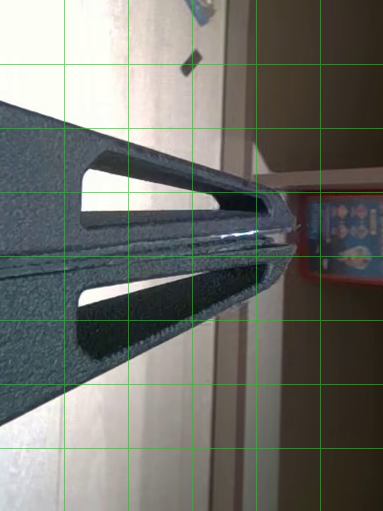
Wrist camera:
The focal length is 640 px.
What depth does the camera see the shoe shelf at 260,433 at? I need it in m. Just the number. 0.986
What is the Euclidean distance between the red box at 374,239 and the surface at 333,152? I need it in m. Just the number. 0.203
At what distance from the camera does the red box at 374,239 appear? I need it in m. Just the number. 0.910
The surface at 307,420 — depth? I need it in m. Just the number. 1.046
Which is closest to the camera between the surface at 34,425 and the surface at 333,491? surface at 34,425
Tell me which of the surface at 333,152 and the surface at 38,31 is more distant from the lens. surface at 333,152
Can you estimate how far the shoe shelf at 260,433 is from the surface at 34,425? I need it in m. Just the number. 0.333
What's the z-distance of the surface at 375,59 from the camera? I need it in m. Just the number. 1.091
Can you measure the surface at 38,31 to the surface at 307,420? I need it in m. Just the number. 0.708
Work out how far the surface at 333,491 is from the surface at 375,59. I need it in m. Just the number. 0.742
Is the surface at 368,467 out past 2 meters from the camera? no
